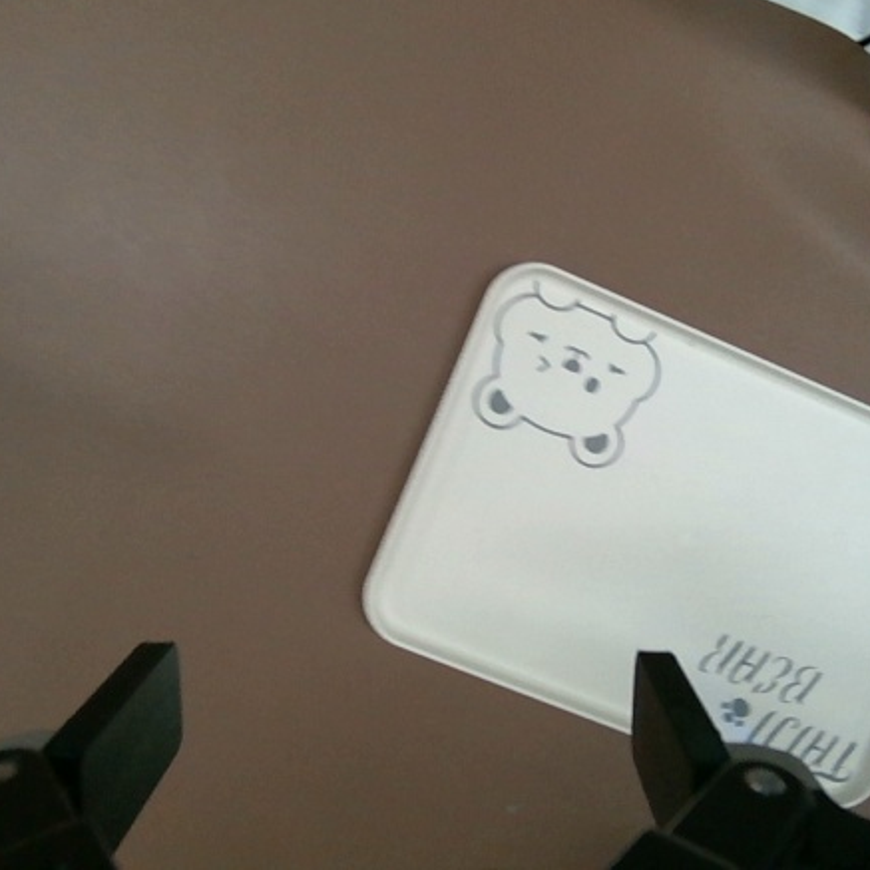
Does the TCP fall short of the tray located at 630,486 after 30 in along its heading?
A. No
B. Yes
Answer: A
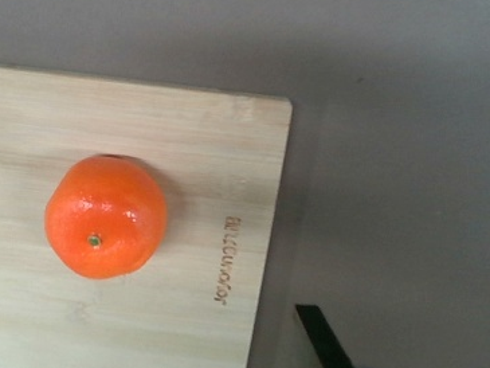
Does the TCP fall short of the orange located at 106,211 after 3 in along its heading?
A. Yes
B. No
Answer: A
